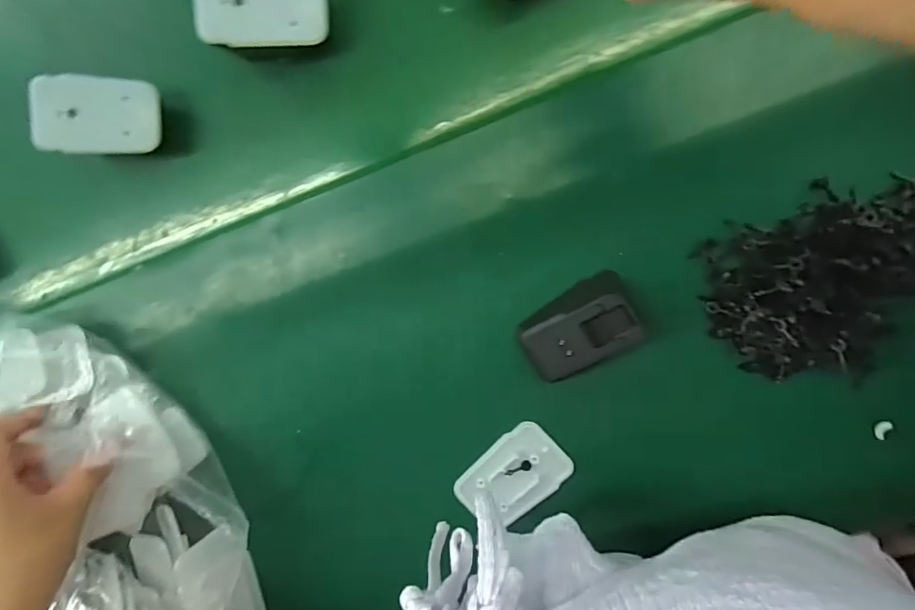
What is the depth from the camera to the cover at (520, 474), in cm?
30.3
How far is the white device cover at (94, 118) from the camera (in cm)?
28.1
